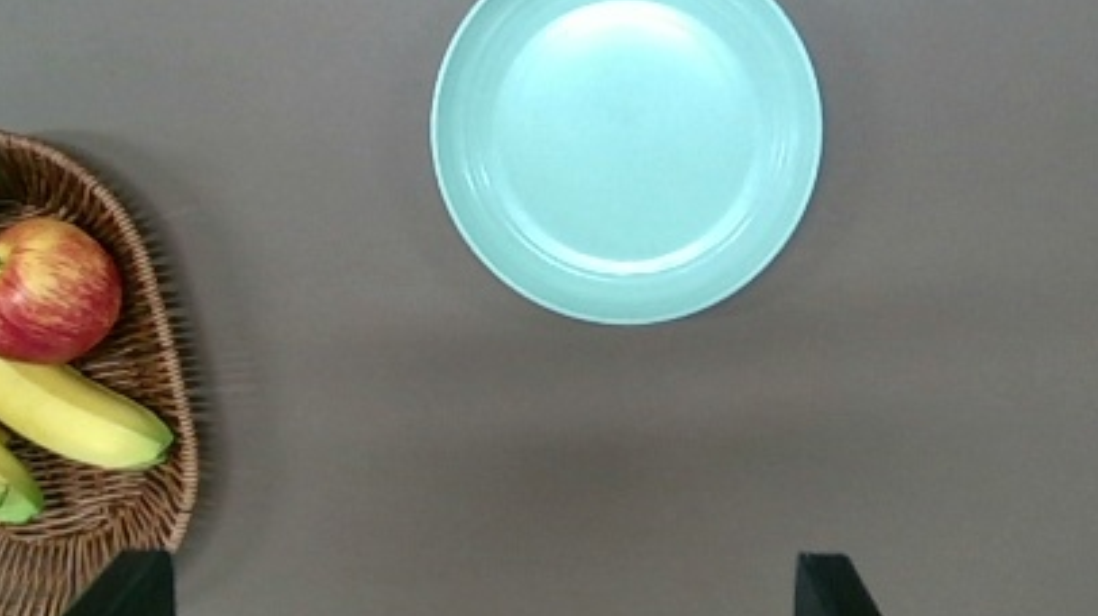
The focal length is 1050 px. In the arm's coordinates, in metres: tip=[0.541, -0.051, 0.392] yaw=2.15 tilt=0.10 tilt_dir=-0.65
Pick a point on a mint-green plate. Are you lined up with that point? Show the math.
Mint-green plate: pixel (628, 112)
Going straight down, the gripper lands at: (603, 207)
Error right in the image ≈ 0.013 m
Error up in the image ≈ 0.050 m
Image right, in the arm's axes = (cos(yaw), sin(yaw)) = (cos(2.15), sin(2.15)) = (-0.547, 0.837)
Image up, in the arm's axes = (-sin(yaw), cos(yaw)) = (-0.837, -0.547)
Move = error right × image right + error up × image up = 0.013 × (-0.547, 0.837) + 0.050 × (-0.837, -0.547) = (-0.049, -0.016) m
Target = tip + move = (0.541, -0.051) + (-0.049, -0.016) = (0.492, -0.067) m
Distance to move = √((-0.049)² + (-0.016)²) = 0.052 m
Lined up (within 0.02 m)? 0.052 ≥ 0.02, so no
